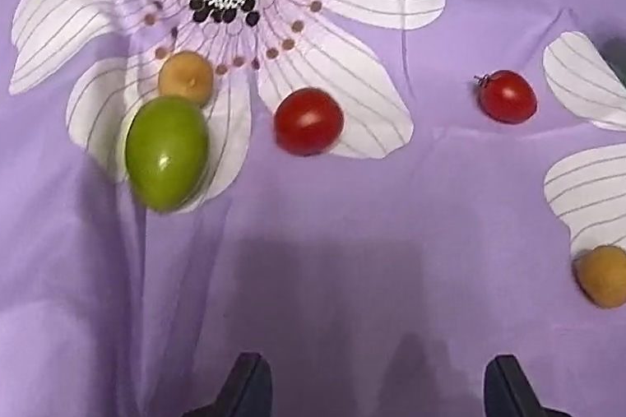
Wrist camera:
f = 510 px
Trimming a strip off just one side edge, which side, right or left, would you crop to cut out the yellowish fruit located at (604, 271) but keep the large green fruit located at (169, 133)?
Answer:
Right
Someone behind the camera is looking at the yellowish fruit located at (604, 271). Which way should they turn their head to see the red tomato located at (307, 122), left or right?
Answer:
Left
